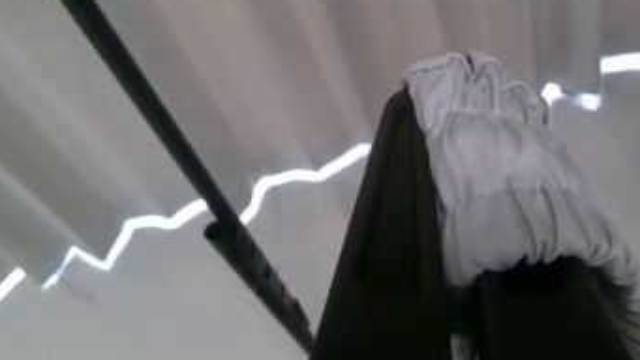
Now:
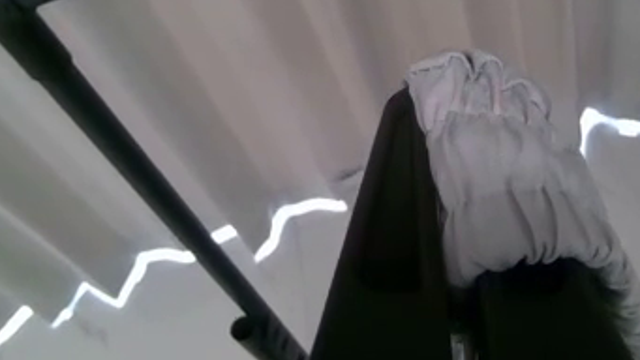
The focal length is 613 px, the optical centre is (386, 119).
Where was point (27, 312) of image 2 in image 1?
[19, 274]
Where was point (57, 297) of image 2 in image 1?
[47, 259]
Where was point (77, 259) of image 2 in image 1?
[68, 223]
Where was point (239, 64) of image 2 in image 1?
[221, 35]
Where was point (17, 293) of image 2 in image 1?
[10, 255]
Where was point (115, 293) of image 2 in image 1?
[103, 256]
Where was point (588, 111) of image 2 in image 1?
[549, 86]
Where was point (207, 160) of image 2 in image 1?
[191, 127]
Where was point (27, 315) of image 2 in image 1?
[19, 278]
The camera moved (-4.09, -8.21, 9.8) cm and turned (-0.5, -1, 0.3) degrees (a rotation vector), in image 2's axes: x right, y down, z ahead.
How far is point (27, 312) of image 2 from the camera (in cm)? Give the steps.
In image 1: (19, 274)
Lens distortion: too large to triangulate
Depth by eye ~ 153.7 cm
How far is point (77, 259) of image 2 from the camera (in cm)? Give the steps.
In image 1: (68, 223)
Lens distortion: small
With the camera's turn undone = (68, 223) rotated by (0.5, 1, -0.3) degrees = (82, 218)
Shift in y = 218 - 259 = -41 px
Pixels from centre = 218 - 119 = 99 px
Depth = (focal length * move down - pixels from centre * move ahead) / shift = (613 * (-8.21) - 99 * 9.8) / (-41) = (-5032.73 - 970.2) / (-41) = -6002.93 / (-41) = 146.4 cm
